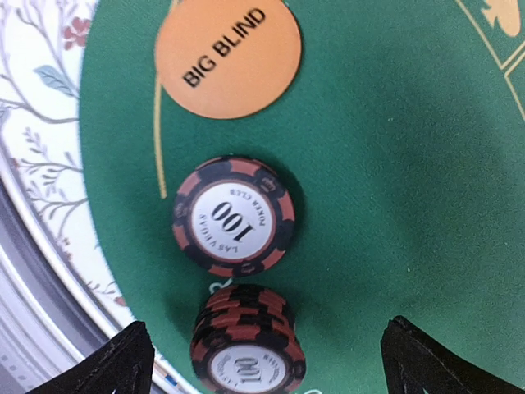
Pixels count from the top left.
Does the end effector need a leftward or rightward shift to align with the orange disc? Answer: From what I can see, left.
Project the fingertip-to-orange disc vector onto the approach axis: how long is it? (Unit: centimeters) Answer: It's 3.2 cm.
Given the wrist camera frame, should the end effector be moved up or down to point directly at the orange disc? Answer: Move the hand up.
